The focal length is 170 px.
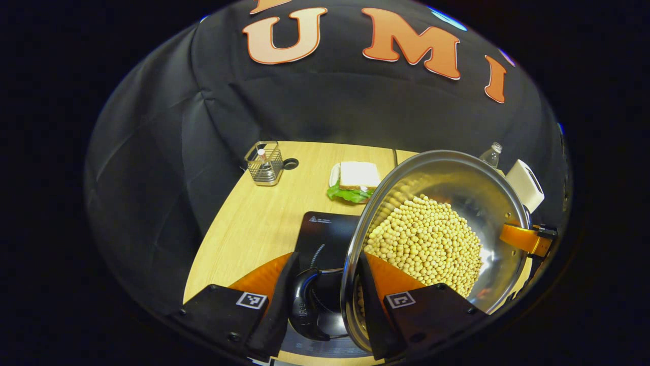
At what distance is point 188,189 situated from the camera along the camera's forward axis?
57.0 centimetres

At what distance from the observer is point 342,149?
559 mm

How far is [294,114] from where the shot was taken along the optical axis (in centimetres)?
56.5

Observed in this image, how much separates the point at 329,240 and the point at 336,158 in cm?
32.0

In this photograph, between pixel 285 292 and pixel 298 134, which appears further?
pixel 298 134

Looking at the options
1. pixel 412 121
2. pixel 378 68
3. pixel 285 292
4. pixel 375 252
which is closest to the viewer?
pixel 285 292

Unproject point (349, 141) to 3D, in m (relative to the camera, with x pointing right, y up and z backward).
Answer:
(0.096, 0.195, -0.611)

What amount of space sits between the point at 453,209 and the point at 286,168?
43.8 cm

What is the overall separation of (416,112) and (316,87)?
1.193ft

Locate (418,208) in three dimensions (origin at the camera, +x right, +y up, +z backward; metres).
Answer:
(0.115, -0.032, -0.174)

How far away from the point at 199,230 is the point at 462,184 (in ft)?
3.388

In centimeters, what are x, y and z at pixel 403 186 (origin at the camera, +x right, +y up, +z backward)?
(9.1, -0.2, -17.0)

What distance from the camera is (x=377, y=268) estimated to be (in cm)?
9.7

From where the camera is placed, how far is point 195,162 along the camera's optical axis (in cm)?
57.6

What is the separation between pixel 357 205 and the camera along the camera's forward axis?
0.380m

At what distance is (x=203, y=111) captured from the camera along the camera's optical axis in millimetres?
517

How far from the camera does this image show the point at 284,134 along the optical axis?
0.642m

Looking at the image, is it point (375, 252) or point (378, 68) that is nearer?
point (375, 252)

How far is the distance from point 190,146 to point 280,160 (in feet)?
1.611

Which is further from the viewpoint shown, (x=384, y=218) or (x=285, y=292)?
(x=384, y=218)

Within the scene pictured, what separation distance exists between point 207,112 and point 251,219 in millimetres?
643

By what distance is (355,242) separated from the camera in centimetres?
10.7

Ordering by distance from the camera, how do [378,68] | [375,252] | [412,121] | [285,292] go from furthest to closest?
[412,121], [378,68], [375,252], [285,292]
